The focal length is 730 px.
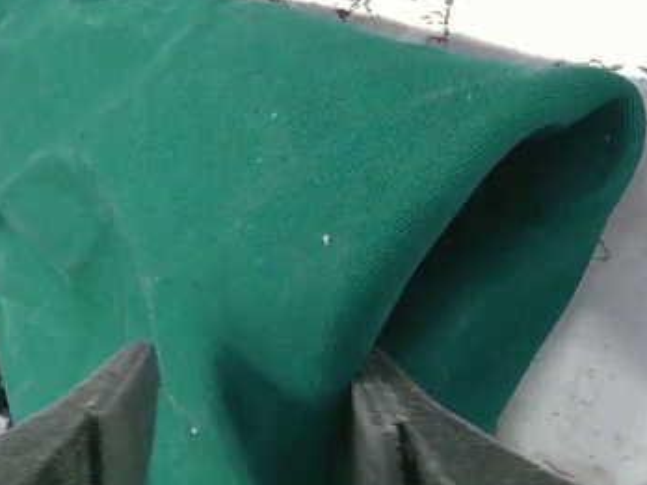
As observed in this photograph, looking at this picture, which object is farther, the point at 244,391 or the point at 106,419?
the point at 244,391

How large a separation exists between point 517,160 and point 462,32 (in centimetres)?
5.5

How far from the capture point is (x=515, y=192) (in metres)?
0.148

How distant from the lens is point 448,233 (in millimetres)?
152

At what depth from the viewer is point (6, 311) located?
30.8 centimetres

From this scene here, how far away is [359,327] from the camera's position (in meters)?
0.129

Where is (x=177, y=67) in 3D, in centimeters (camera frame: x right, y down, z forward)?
(-3.8, -4.6, 19.1)

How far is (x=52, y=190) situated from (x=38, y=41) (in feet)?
0.190

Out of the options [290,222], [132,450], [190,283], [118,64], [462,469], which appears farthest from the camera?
[118,64]

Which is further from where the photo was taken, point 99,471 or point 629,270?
point 629,270

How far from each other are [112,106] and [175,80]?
2.9 centimetres

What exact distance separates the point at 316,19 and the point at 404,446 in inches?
4.69

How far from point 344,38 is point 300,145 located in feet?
0.106

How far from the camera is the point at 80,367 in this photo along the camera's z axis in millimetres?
265

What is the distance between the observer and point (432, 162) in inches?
4.97

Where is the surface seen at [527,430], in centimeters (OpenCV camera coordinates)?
(5.3, 4.9, 19.4)

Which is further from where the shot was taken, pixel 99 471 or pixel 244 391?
pixel 244 391

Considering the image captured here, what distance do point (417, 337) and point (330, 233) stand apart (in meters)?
0.032

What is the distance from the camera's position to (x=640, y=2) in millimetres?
152

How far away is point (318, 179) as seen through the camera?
0.460 ft

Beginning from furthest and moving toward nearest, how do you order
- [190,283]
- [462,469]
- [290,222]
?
[190,283] > [290,222] > [462,469]

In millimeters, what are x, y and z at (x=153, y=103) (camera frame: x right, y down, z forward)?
(-45, -37, 191)

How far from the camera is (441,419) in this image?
0.098m
